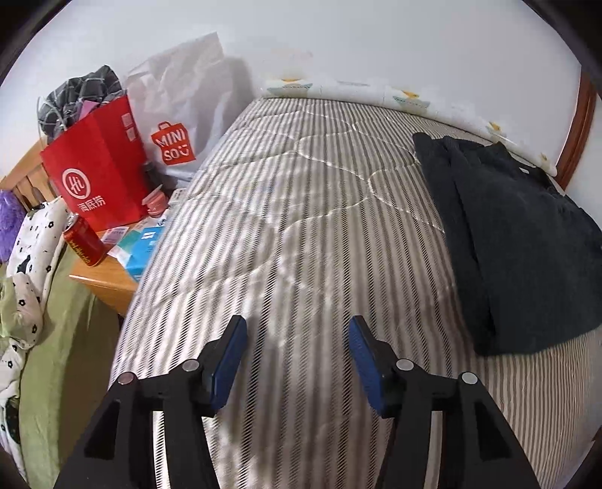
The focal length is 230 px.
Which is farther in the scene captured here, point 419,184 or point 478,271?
point 419,184

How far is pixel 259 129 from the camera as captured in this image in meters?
0.283

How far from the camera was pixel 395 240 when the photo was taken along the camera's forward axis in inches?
6.44

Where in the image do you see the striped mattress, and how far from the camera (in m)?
(301, 225), 0.172 m

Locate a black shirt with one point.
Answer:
(519,240)

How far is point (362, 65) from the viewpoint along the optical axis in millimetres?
338

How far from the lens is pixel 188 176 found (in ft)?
1.426

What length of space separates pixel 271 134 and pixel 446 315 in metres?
0.279

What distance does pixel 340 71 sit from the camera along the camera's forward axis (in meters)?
0.357

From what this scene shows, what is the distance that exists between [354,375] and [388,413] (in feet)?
0.159

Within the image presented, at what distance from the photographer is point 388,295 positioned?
0.450 feet

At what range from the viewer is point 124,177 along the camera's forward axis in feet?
1.146

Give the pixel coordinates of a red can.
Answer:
[84,240]

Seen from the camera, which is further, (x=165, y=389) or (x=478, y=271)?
(x=478, y=271)

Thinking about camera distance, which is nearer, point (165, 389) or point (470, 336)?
point (165, 389)

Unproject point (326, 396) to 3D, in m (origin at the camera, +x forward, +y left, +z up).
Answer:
(0.103, -0.016, -0.070)

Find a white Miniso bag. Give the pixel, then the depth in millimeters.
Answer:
[177, 112], 321 millimeters

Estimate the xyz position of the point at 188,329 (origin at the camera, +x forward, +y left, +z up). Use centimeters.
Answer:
(12.3, 6.4, -4.2)

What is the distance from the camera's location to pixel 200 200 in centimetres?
19.2

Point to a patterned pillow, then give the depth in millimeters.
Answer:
[376,94], 347 millimeters

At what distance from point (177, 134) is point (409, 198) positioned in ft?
1.382

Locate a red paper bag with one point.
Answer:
(93, 177)

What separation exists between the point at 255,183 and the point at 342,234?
0.312 ft
